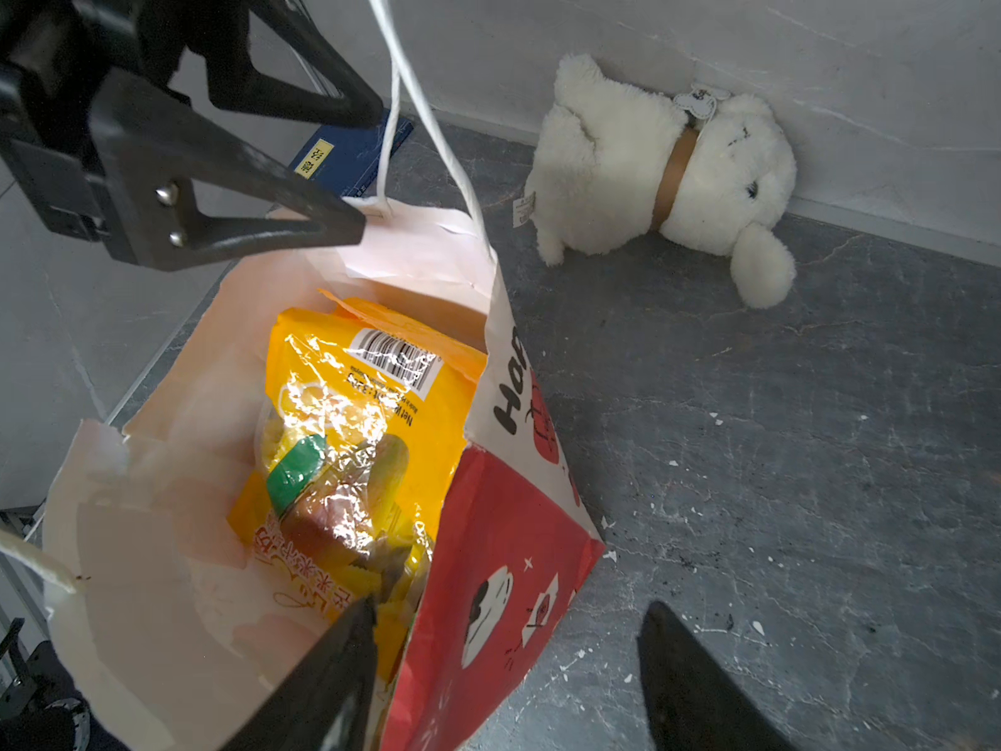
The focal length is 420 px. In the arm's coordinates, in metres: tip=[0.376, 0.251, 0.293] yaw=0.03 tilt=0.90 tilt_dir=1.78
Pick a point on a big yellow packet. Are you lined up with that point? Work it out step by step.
Big yellow packet: at (372, 381)
Where the gripper would land, going straight down: (572, 588)
Gap right in the image ~ -0.078 m
Gap up in the image ~ 0.088 m
Image right, in the arm's axes = (cos(yaw), sin(yaw)) = (cos(0.03), sin(0.03)) = (1.000, 0.030)
Image up, in the arm's axes = (-sin(yaw), cos(yaw)) = (-0.030, 1.000)
Move = gap right * image right + gap up * image up = -0.078 * (1.000, 0.030) + 0.088 * (-0.030, 1.000) = (-0.081, 0.086) m
New position = tip + move = (0.376, 0.251) + (-0.081, 0.086) = (0.295, 0.337) m
Distance to move = sqrt((-0.081)**2 + 0.086**2) = 0.118 m
Lined up (within 0.02 m)? 0.118 >= 0.02, so no
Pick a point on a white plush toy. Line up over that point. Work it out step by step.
White plush toy: at (616, 139)
Where the gripper would land, going straight down: (572, 588)
Gap right in the image ~ 0.063 m
Gap up in the image ~ 0.332 m
Image right, in the arm's axes = (cos(yaw), sin(yaw)) = (cos(0.03), sin(0.03)) = (1.000, 0.030)
Image up, in the arm's axes = (-sin(yaw), cos(yaw)) = (-0.030, 1.000)
Move = gap right * image right + gap up * image up = 0.063 * (1.000, 0.030) + 0.332 * (-0.030, 1.000) = (0.053, 0.334) m
New position = tip + move = (0.376, 0.251) + (0.053, 0.334) = (0.429, 0.585) m
Distance to move = sqrt(0.053**2 + 0.334**2) = 0.338 m
Lined up before the move (within 0.02 m)? 0.338 >= 0.02, so no
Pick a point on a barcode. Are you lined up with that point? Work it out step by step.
Barcode: at (406, 362)
Where the gripper would land, going straight down: (572, 588)
Gap right in the image ~ -0.061 m
Gap up in the image ~ 0.094 m
Image right, in the arm's axes = (cos(yaw), sin(yaw)) = (cos(0.03), sin(0.03)) = (1.000, 0.030)
Image up, in the arm's axes = (-sin(yaw), cos(yaw)) = (-0.030, 1.000)
Move = gap right * image right + gap up * image up = -0.061 * (1.000, 0.030) + 0.094 * (-0.030, 1.000) = (-0.064, 0.092) m
New position = tip + move = (0.376, 0.251) + (-0.064, 0.092) = (0.312, 0.343) m
Distance to move = sqrt((-0.064)**2 + 0.092**2) = 0.112 m
Lined up (within 0.02 m)? 0.112 >= 0.02, so no
